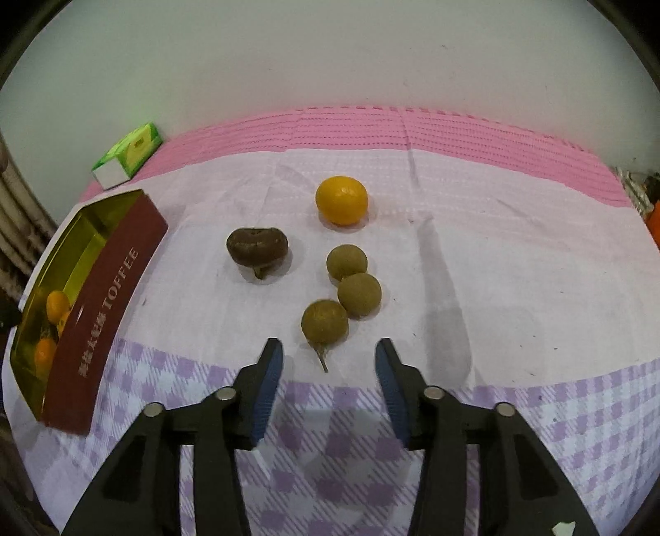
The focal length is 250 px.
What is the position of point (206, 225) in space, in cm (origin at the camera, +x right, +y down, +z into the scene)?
(-11.2, -5.0, 21.1)

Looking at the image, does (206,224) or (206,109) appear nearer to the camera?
(206,224)

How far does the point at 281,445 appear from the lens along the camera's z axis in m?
0.11

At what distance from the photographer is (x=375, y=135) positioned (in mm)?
275

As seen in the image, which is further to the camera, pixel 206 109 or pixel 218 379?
pixel 206 109

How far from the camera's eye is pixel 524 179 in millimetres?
216

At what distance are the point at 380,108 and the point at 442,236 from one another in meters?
0.28

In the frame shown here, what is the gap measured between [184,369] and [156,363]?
0.03 meters

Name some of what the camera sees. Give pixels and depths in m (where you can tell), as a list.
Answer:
- dark brown wrinkled fruit (257, 246): 0.152 m
- gold tin (97, 225)

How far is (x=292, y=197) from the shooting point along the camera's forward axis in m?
0.22

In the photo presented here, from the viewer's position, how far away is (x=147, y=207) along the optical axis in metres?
0.19

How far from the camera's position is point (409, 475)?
0.315ft

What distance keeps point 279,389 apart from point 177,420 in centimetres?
6.9

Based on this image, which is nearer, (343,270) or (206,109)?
(343,270)

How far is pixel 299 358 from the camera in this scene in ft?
0.46

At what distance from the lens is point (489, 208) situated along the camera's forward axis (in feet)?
0.62

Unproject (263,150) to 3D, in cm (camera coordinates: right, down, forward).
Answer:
(-8.0, -15.9, 27.8)
